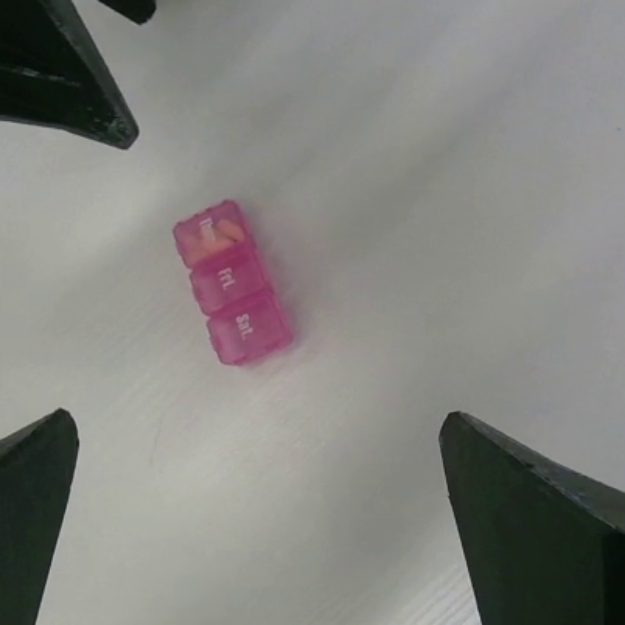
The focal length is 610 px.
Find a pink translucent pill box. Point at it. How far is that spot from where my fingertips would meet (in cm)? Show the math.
Where the fingertips would meet: at (259, 427), depth ≈ 14.9 cm
Pink translucent pill box: at (249, 327), depth ≈ 31.8 cm
Forward = object depth − fingertip depth = 31.8 − 14.9 = 16.9 cm
Right of the fingertips ≈ -1.0 cm
Down from the fingertips ≈ -2.9 cm
Distance = √(forward² + right² + down²) = √(16.9² + (-1.0)² + (-2.9)²) = 17.2 cm
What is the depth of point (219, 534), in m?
0.328
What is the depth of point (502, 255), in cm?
31.7
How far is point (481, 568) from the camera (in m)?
0.123
